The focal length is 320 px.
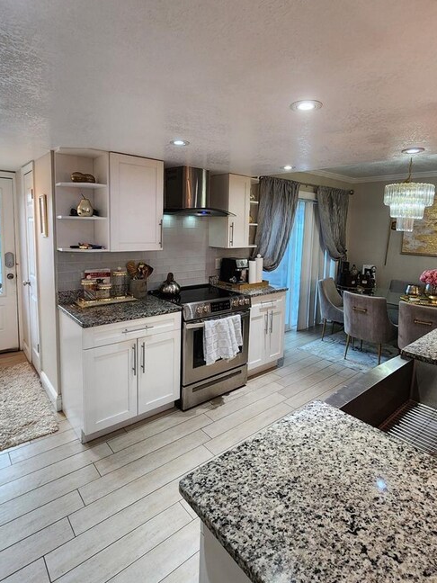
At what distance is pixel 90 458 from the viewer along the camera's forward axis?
8.24 ft

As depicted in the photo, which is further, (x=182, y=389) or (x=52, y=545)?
(x=182, y=389)

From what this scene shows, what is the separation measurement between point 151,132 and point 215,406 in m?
2.48

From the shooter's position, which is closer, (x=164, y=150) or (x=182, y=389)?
(x=164, y=150)

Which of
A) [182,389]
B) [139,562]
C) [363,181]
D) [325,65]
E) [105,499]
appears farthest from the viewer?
[363,181]

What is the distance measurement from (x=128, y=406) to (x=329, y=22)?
9.16ft

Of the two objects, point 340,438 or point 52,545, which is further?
point 52,545

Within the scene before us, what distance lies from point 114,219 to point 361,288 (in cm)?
411

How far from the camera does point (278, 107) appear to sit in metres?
1.46

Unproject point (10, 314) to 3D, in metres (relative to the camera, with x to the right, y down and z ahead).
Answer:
(-2.67, 0.26, 4.24)

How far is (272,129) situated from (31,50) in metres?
1.26

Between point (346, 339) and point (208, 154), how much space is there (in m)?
3.57

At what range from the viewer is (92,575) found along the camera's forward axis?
1.75 metres

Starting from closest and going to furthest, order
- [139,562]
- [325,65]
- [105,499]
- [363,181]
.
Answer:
[325,65]
[139,562]
[105,499]
[363,181]

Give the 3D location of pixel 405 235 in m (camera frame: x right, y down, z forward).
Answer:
(3.03, -0.94, 4.99)

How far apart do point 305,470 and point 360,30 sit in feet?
4.22

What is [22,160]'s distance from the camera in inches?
125

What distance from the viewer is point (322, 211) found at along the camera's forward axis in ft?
16.6

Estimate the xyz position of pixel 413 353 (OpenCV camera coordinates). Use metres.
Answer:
(1.09, 0.33, 1.78)

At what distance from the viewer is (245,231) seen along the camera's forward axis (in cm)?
386

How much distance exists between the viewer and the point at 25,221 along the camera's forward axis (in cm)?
374

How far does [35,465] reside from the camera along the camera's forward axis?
7.98ft

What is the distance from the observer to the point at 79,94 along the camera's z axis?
1.39 metres
